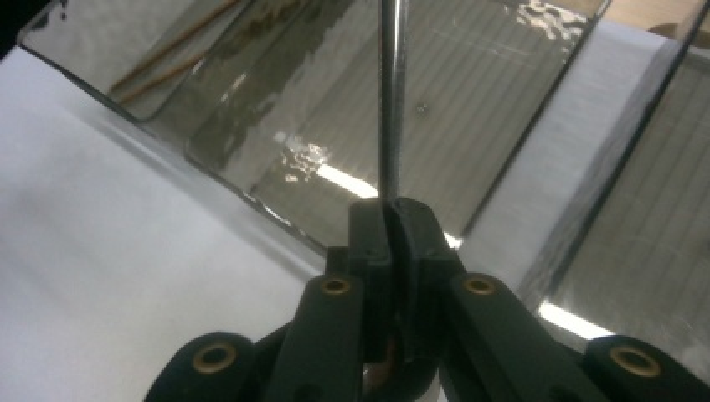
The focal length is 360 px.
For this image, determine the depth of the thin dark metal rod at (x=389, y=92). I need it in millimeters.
92 millimeters
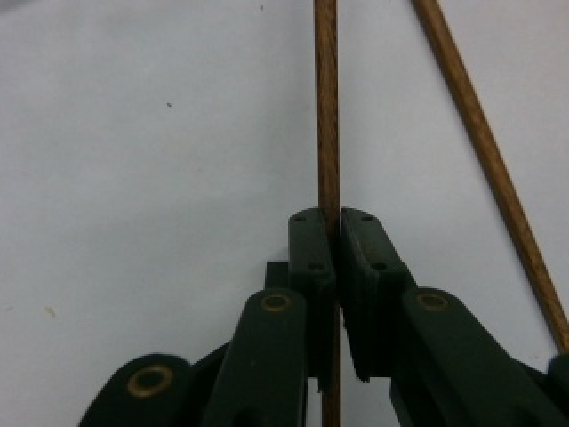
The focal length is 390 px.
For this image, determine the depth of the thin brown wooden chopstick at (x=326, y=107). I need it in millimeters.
105 millimeters
